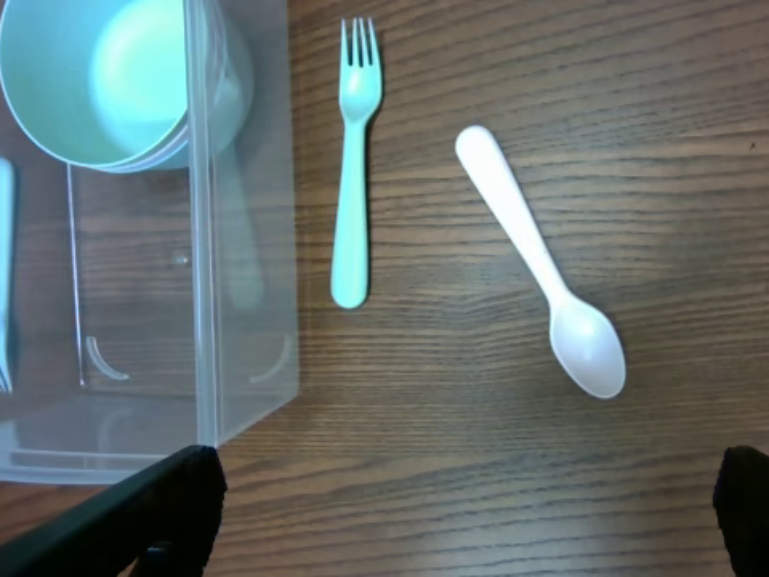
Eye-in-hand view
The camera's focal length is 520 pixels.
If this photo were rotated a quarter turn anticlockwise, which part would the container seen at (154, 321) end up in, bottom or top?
bottom
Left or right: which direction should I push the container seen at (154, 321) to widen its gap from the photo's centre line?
left
